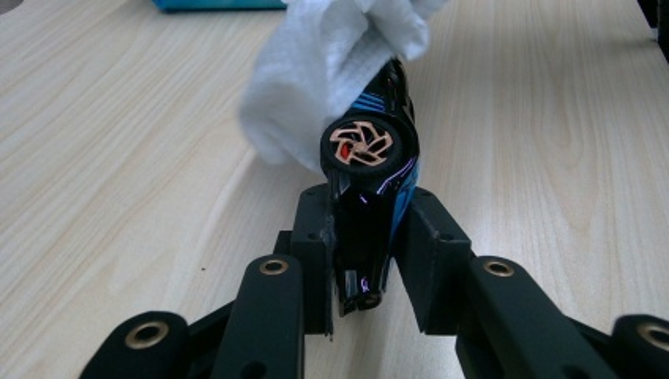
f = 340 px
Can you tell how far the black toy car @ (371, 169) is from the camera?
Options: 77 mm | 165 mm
77 mm
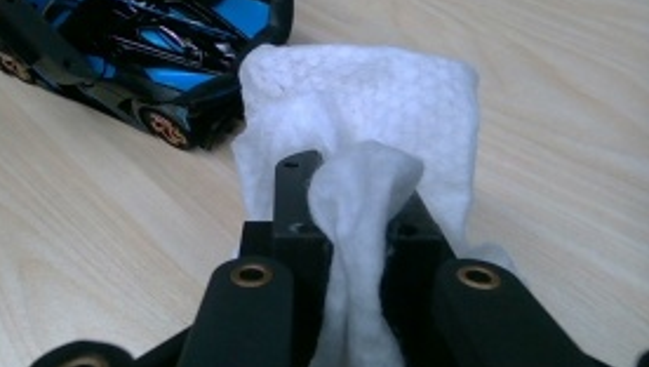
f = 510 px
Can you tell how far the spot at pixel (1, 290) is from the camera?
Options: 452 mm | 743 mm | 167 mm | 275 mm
167 mm
